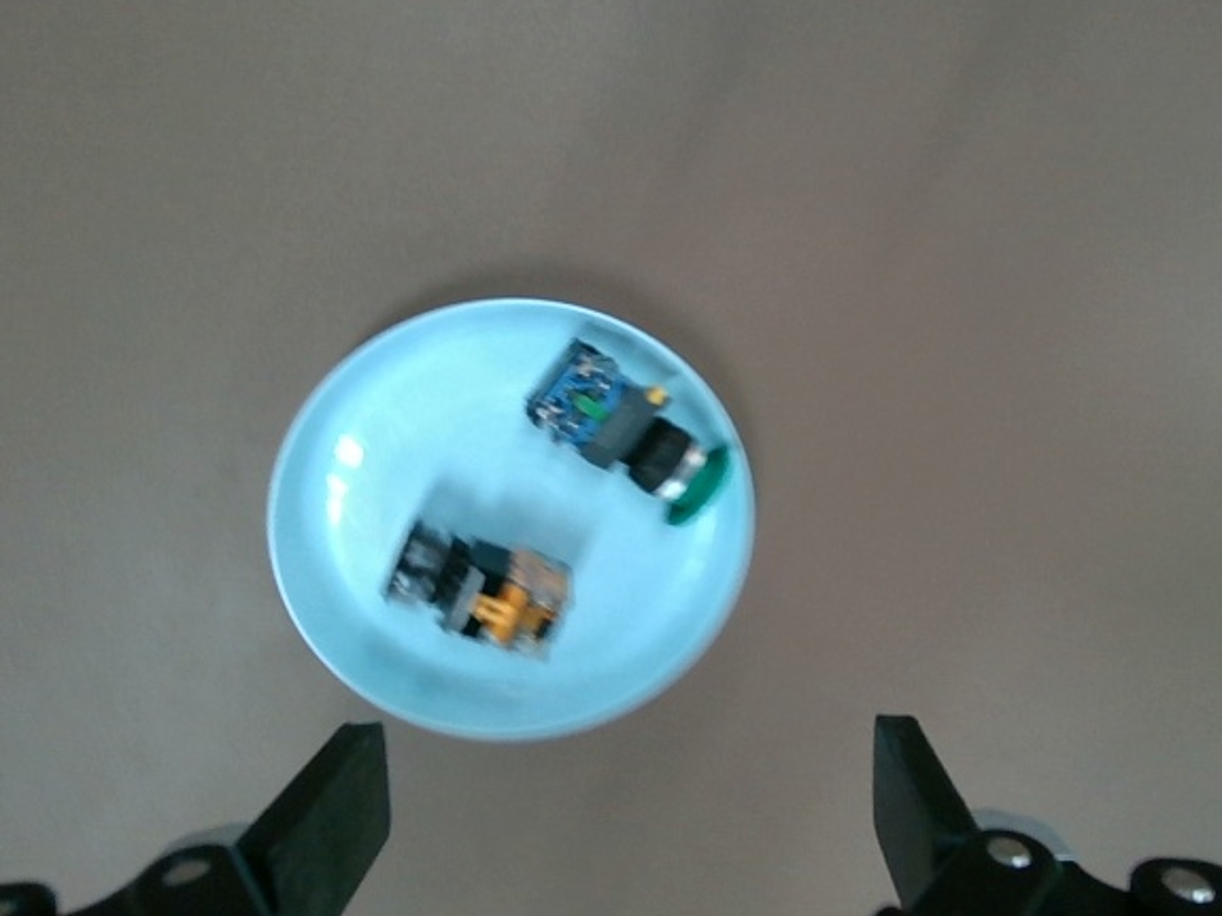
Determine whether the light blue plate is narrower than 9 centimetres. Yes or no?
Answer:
no
